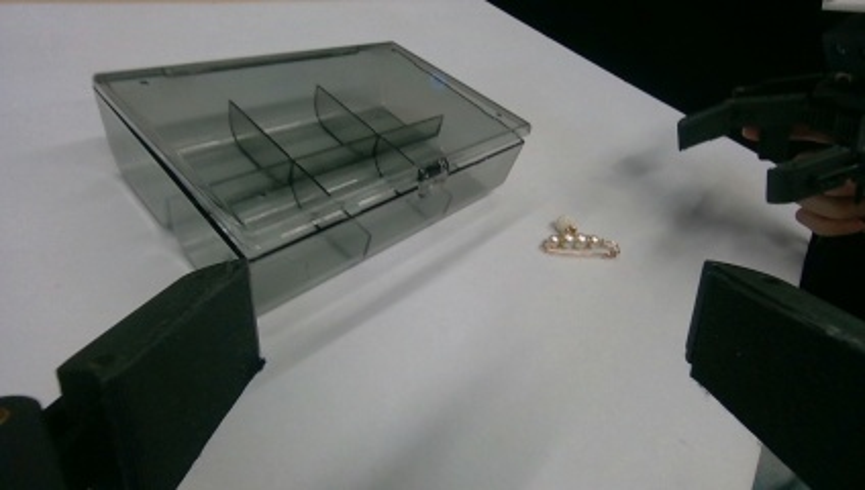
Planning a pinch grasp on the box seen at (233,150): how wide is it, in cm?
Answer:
19.8 centimetres
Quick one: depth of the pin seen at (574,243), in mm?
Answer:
279 millimetres
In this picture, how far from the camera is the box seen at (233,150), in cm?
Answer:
25.4 centimetres
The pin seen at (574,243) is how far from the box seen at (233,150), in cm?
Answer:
21.2 centimetres
